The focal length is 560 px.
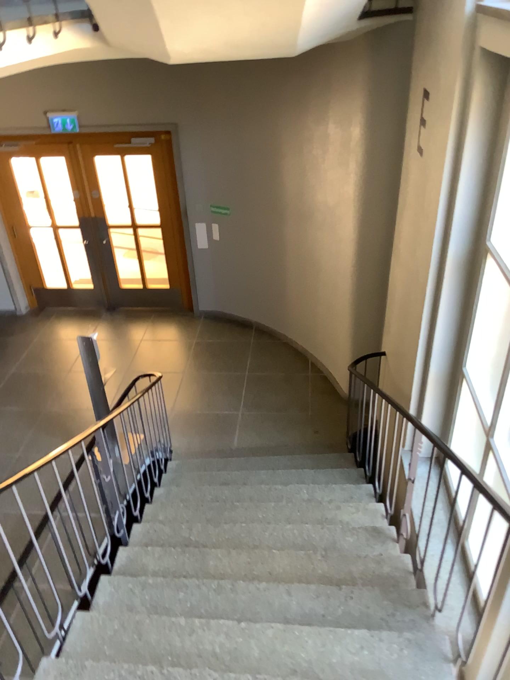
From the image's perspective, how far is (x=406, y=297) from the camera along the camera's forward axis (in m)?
3.87

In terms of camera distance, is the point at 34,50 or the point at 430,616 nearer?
the point at 430,616

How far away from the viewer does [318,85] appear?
16.1ft

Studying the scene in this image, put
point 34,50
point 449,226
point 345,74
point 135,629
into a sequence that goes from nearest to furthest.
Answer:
1. point 135,629
2. point 449,226
3. point 34,50
4. point 345,74

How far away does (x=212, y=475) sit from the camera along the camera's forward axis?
4.38 metres

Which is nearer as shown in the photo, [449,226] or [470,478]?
[470,478]

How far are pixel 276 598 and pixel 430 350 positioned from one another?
1.91 meters

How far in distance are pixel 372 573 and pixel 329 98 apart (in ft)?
12.5

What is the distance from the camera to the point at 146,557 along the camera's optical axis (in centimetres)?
309

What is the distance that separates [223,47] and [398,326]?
7.19ft

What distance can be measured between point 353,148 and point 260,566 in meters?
3.40

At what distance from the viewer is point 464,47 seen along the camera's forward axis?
8.90 feet

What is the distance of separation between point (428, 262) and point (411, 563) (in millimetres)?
1748

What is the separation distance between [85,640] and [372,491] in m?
2.30

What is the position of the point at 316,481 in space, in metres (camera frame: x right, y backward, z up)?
(0.47, -4.24, -1.12)

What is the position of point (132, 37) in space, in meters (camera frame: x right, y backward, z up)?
(-0.74, -3.41, 1.80)

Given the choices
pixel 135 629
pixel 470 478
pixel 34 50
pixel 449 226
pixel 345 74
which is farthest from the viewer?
pixel 345 74

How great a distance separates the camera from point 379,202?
4699 mm

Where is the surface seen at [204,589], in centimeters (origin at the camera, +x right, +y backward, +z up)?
(-24, -271, -124)

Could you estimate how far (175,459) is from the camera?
475 cm

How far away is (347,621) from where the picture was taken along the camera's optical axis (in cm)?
245

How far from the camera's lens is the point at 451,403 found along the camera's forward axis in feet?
12.1

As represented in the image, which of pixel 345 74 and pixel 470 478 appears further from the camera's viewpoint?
pixel 345 74
